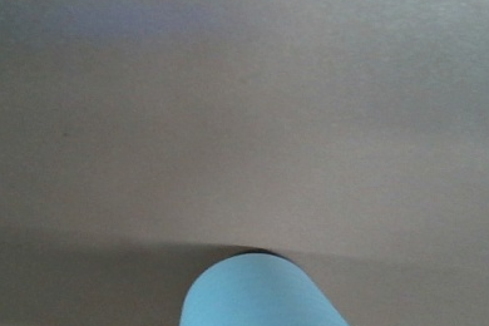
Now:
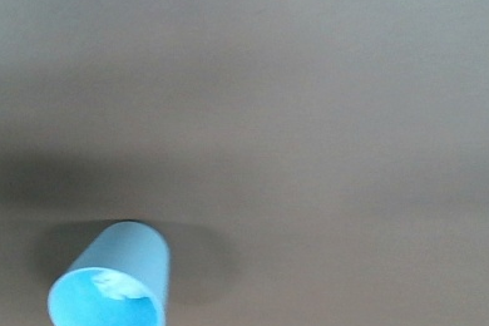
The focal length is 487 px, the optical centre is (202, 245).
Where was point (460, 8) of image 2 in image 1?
out of view
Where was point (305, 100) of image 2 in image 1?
out of view
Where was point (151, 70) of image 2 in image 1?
out of view
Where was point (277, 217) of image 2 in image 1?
out of view
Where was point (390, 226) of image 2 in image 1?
out of view
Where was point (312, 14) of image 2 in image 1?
out of view
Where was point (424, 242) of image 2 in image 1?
out of view
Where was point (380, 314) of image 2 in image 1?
out of view
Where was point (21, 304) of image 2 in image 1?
out of view
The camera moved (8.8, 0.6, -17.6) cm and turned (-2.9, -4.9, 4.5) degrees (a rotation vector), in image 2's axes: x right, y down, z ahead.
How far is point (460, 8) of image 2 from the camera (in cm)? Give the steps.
Match in image 1: out of view, so can't triangulate
Depth by eye ≈ 27.5 cm
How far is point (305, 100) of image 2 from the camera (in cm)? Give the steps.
Match in image 1: out of view, so can't triangulate
Depth by eye ≈ 31.3 cm
